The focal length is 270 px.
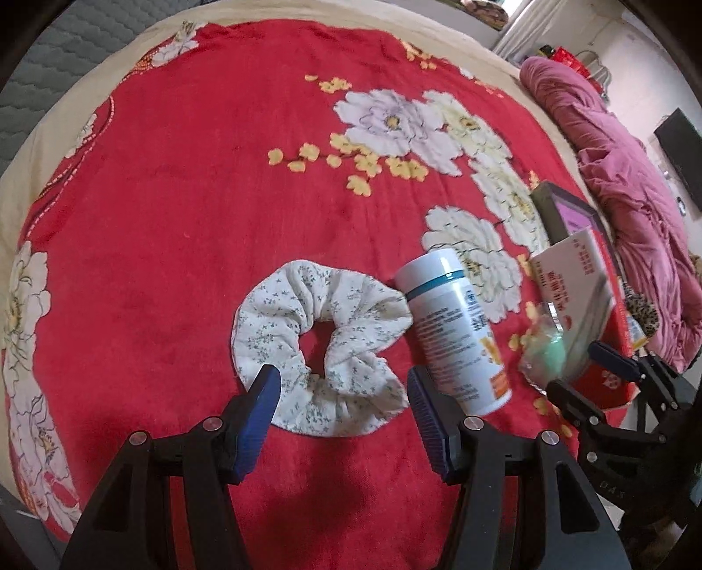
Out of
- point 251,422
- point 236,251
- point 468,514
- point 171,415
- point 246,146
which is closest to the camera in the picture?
point 468,514

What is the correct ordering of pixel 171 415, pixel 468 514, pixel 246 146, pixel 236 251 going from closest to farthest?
1. pixel 468 514
2. pixel 171 415
3. pixel 236 251
4. pixel 246 146

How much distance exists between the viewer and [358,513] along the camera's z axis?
0.121 metres

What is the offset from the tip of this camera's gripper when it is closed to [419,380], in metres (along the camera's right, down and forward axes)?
(0.030, -0.002, -0.027)

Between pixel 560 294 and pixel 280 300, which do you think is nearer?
pixel 280 300

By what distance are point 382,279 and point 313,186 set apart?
3.58 inches

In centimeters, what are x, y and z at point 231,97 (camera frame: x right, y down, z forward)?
(-12.5, -22.0, 21.3)

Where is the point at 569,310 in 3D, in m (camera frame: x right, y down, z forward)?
(0.218, 0.010, 0.199)

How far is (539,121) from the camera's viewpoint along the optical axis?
526 mm

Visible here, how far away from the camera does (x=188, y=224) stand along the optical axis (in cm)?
15.7

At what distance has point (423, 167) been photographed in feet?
0.801

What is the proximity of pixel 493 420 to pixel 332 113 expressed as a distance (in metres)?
0.326

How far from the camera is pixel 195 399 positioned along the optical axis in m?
0.125

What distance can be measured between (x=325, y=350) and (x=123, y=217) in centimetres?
17.8

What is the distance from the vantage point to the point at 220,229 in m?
0.163

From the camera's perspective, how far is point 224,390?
5.19 inches

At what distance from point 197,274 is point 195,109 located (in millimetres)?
199

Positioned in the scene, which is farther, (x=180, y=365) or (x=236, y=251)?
(x=236, y=251)

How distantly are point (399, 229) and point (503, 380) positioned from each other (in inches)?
5.37

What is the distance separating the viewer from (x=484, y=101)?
1.240ft

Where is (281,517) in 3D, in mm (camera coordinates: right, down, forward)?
(-36, 120, 111)

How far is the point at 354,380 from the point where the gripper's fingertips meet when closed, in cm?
0.7

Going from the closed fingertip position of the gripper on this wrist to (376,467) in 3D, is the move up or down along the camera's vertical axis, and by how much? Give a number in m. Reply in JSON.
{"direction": "down", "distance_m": 0.064}

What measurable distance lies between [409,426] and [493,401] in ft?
0.180

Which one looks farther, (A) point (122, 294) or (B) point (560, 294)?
(B) point (560, 294)

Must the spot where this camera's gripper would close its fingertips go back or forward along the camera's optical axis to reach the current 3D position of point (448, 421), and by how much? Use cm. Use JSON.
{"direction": "back", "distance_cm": 5.2}

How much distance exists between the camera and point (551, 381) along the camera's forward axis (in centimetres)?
14.1
